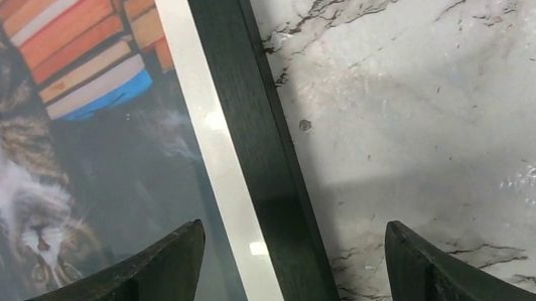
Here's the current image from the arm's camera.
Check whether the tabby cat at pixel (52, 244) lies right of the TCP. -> Nope.
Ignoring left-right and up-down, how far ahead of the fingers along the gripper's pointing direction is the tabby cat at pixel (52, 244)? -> Roughly 53 mm.
